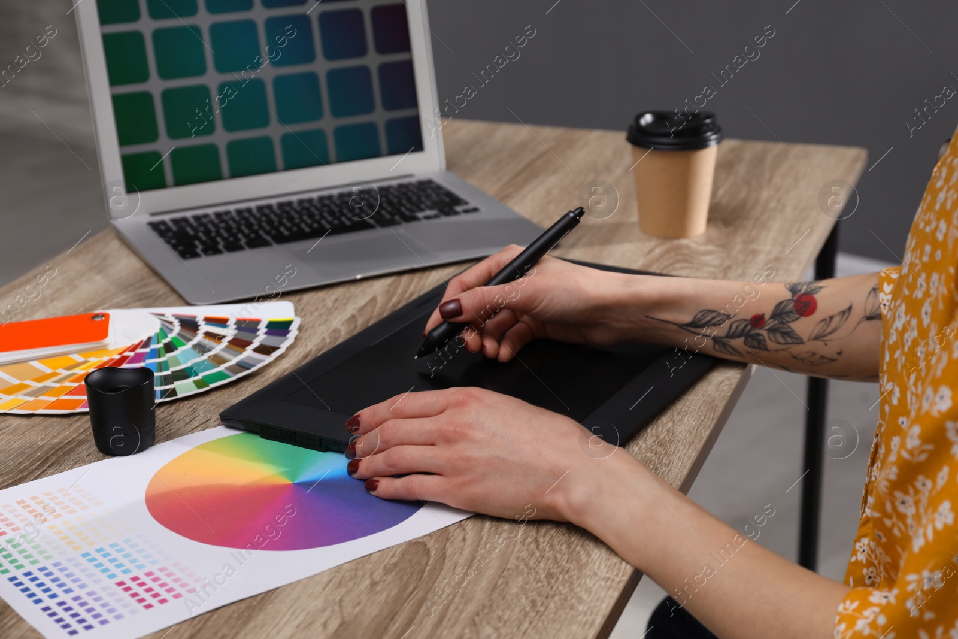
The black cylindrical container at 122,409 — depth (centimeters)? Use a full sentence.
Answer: In this image, the depth of the black cylindrical container at 122,409 is roughly 80.7 cm.
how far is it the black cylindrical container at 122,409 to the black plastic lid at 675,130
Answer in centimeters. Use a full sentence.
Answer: The distance of the black cylindrical container at 122,409 from the black plastic lid at 675,130 is about 50.8 cm.
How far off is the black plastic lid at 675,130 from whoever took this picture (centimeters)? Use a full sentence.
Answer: Measured from the camera, the black plastic lid at 675,130 is 106.6 cm away.
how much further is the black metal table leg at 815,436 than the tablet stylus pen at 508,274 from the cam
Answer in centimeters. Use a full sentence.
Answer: From the viewpoint, the black metal table leg at 815,436 is farther than the tablet stylus pen at 508,274 by approximately 45.7 cm.
